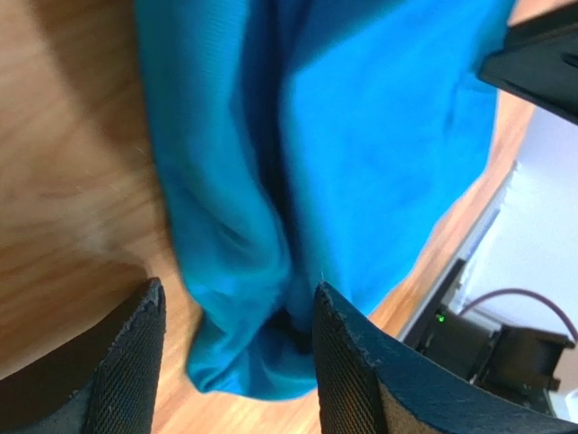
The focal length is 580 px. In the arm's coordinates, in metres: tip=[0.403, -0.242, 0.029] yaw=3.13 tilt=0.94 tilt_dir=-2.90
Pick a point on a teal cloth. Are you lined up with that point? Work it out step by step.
Teal cloth: at (331, 92)
Going straight down, the gripper lands at: (222, 285)
Error right in the image ≈ 0.030 m
Error up in the image ≈ 0.045 m
Image right, in the arm's axes = (cos(yaw), sin(yaw)) = (cos(3.13), sin(3.13)) = (-1.000, 0.012)
Image up, in the arm's axes = (-sin(yaw), cos(yaw)) = (-0.012, -1.000)
Move = error right × image right + error up × image up = 0.030 × (-1.000, 0.012) + 0.045 × (-0.012, -1.000) = (-0.031, -0.045) m
Target = tip + move = (0.403, -0.242) + (-0.031, -0.045) = (0.372, -0.287) m
Distance to move = √((-0.031)² + (-0.045)²) = 0.055 m
Lined up (within 0.02 m)? 0.055 ≥ 0.02, so no
